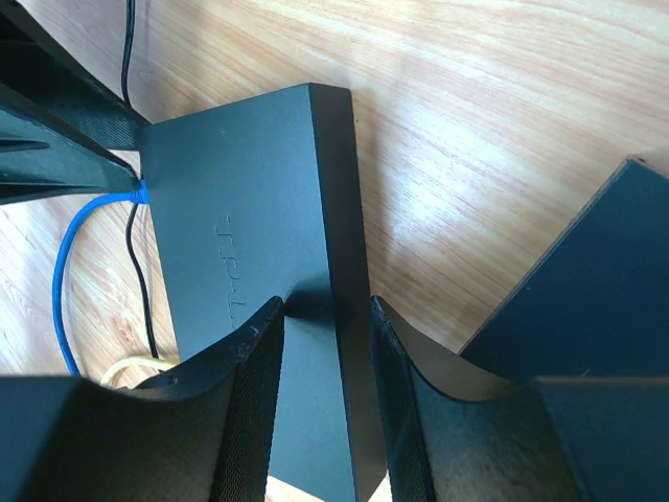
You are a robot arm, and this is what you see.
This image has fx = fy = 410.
**Question:** Depth to the point at (161, 327), please.
a: 253 mm b: 407 mm
**Answer:** a

**Question:** which one is more distant the point at (264, 339) or the point at (69, 43)
a: the point at (264, 339) b: the point at (69, 43)
**Answer:** b

**Question:** Is it more than 250 mm from the camera to the point at (576, 117)?
a: Yes b: No
**Answer:** b

**Question:** What distance separates the point at (595, 300) from the camera?
a: 26 mm b: 180 mm c: 50 mm d: 94 mm
**Answer:** d

**Question:** am i right that the point at (30, 114) is further from camera than the point at (582, 77)
a: No b: Yes
**Answer:** b

**Question:** The point at (595, 300) from the point at (576, 117), distance?
a: 50 mm b: 35 mm c: 24 mm d: 71 mm
**Answer:** a

**Question:** Next, the distance between the point at (264, 339) and the point at (30, 114).
a: 224 mm b: 130 mm c: 666 mm d: 386 mm
**Answer:** b

